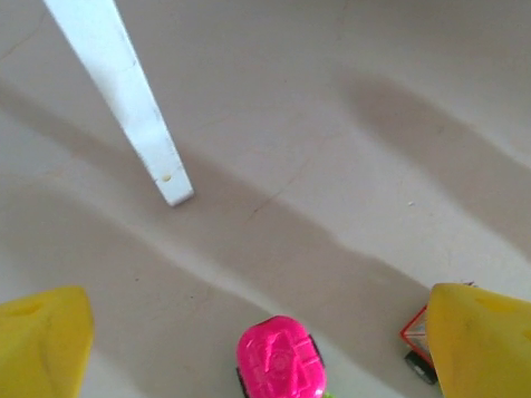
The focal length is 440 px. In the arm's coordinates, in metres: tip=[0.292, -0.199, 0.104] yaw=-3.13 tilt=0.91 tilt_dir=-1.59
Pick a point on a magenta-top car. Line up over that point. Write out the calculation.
Magenta-top car: pixel (279, 379)
Where the gripper would land: (252, 326)
Offset right in the picture: about 0.008 m
Offset up in the picture: about -0.016 m
Picture right, in the arm's axes = (cos(yaw), sin(yaw)) = (cos(-3.13), sin(-3.13)) = (-1.000, -0.012)
Picture up, in the arm's axes = (-sin(yaw), cos(yaw)) = (0.012, -1.000)
Move = offset right * picture right + offset up * picture up = 0.008 * (-1.000, -0.012) + (-0.016) * (0.012, -1.000) = (-0.008, 0.016) m
Target = tip + move = (0.292, -0.199) + (-0.008, 0.016) = (0.284, -0.183) m
Length of the move = sqrt((-0.008)^2 + 0.016^2) = 0.018 m
Lined up already (within 0.02 m)? 0.018 < 0.02, so yes
